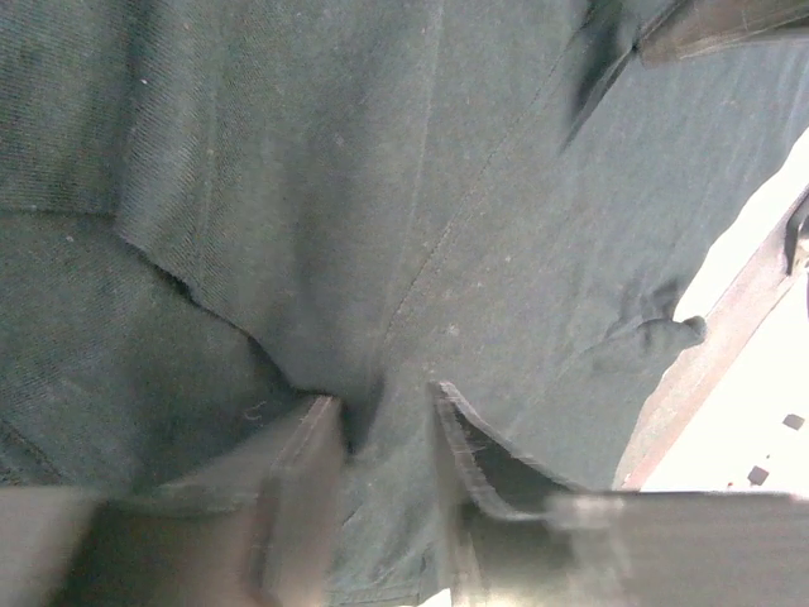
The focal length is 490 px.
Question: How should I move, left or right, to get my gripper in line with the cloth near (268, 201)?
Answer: left

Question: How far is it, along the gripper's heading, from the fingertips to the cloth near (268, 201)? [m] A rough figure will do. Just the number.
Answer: 0.02

